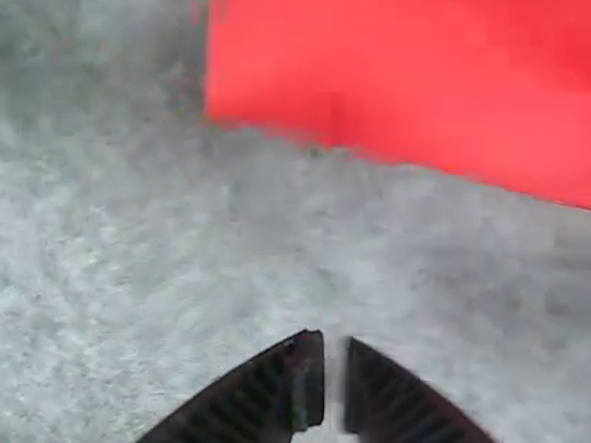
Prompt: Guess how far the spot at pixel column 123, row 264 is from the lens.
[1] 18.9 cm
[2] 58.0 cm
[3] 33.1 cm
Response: [1] 18.9 cm

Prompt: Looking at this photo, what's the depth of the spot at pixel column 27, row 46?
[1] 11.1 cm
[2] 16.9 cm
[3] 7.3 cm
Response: [2] 16.9 cm

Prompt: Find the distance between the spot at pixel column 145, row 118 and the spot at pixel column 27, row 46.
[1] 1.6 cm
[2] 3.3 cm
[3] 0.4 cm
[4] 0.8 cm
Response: [2] 3.3 cm

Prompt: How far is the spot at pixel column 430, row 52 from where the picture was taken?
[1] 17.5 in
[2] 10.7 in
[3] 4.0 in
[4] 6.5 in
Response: [4] 6.5 in

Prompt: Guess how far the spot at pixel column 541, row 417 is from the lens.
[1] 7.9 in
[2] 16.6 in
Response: [1] 7.9 in

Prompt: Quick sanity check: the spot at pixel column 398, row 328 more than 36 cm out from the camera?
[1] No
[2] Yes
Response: [1] No

